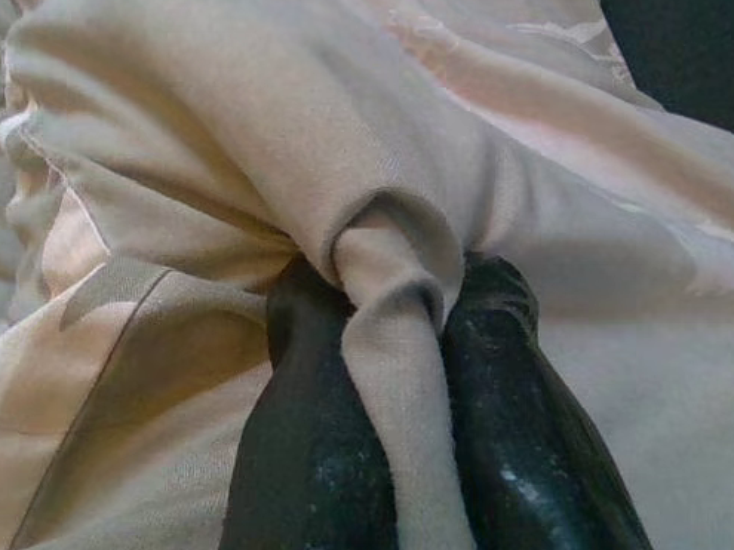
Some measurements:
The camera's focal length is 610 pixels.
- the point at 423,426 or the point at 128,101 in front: point at 423,426
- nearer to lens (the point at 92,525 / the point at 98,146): point at 92,525
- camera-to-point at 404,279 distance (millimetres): 65
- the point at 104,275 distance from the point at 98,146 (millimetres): 32
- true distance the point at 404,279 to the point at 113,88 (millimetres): 80
